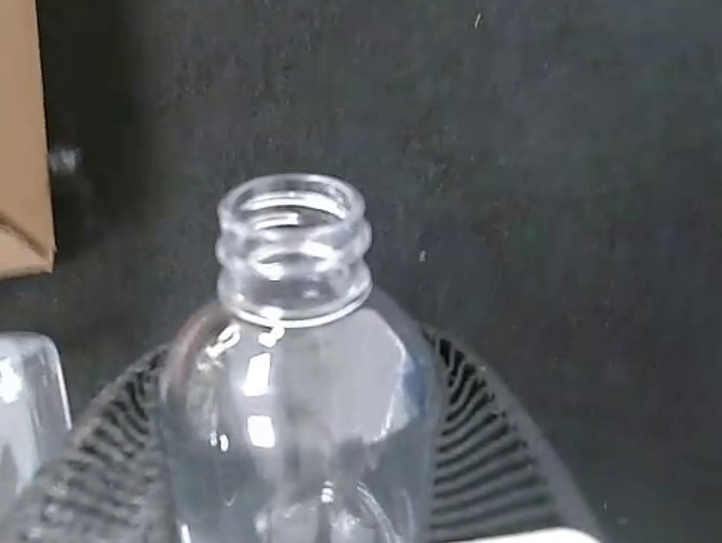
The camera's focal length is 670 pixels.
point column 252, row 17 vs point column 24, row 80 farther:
Point column 252, row 17
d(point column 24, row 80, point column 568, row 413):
18.1 centimetres
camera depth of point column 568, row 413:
19.5 centimetres
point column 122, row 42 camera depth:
21.5 centimetres
